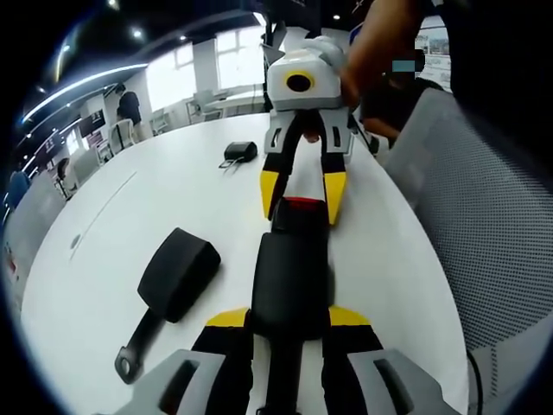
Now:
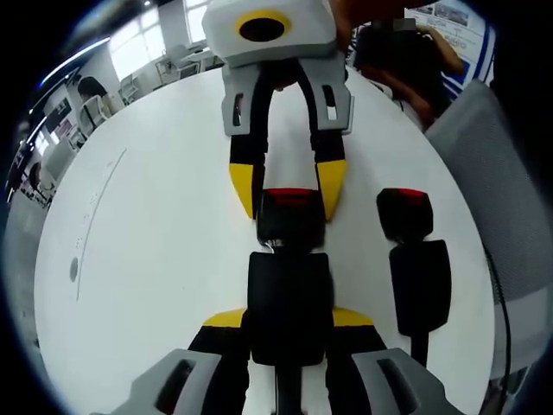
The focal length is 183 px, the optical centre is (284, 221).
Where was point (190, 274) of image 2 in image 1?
[139, 246]
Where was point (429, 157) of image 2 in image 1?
[375, 181]
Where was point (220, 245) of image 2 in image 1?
[161, 232]
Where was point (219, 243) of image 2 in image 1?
[161, 231]
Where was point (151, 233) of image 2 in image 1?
[130, 222]
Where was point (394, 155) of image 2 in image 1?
hidden
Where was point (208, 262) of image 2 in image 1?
[151, 241]
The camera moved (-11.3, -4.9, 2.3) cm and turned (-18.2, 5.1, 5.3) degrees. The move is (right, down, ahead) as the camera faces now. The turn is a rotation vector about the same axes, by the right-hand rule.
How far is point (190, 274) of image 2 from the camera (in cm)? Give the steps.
Match in image 1: (139, 246)
Lens distortion: too large to triangulate
Depth ≈ 13.6 cm
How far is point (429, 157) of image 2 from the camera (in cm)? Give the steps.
Match in image 1: (375, 181)
Lens distortion: too large to triangulate
Depth ≈ 19.7 cm
